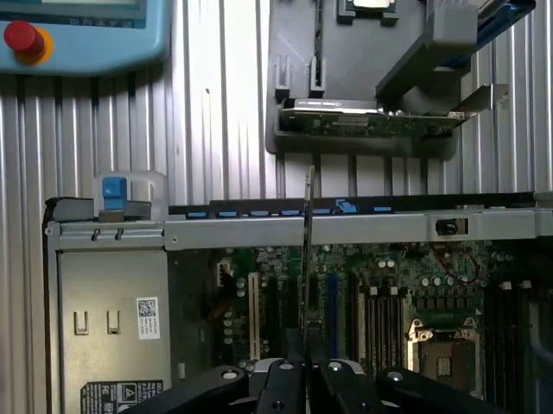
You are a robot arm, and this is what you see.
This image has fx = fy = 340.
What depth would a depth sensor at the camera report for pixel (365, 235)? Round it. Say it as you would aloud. twenty centimetres
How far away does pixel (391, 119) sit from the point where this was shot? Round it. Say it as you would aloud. thirty centimetres
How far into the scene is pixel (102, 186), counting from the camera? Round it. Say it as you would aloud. twenty-one centimetres
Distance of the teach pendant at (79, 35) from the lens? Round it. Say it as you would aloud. thirty-three centimetres
